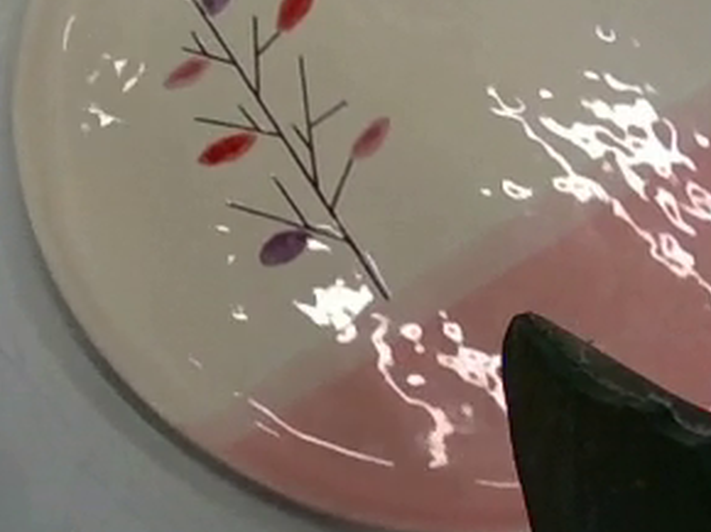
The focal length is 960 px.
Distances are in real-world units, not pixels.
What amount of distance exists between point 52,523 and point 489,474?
95mm

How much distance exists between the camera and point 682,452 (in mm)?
96

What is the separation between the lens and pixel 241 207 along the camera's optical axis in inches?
8.94

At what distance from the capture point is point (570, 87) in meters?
0.243

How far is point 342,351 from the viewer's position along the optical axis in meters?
0.219

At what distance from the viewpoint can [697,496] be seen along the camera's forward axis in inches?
3.49

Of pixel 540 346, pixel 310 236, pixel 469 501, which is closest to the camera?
pixel 540 346

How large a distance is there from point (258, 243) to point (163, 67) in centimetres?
5.2

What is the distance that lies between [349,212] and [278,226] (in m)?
0.017

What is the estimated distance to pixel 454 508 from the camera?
0.674ft

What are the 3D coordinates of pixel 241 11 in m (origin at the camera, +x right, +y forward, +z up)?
(-0.029, 0.241, 0.065)

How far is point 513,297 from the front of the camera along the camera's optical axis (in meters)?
0.224

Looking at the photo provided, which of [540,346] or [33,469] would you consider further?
[33,469]

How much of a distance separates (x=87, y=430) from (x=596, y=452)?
0.433 feet

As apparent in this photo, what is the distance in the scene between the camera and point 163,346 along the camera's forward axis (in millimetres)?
217

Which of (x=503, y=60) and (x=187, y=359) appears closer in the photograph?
(x=187, y=359)

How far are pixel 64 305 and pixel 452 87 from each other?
108 mm

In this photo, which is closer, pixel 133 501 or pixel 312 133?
pixel 133 501

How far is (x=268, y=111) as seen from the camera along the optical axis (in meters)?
0.234

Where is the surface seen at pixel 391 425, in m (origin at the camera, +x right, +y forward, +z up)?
(0.007, 0.212, -0.035)

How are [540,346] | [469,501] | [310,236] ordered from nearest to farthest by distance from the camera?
[540,346]
[469,501]
[310,236]

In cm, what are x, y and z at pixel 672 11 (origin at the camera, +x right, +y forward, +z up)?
(8.1, 25.0, 6.5)

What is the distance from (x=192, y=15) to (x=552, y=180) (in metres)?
0.098
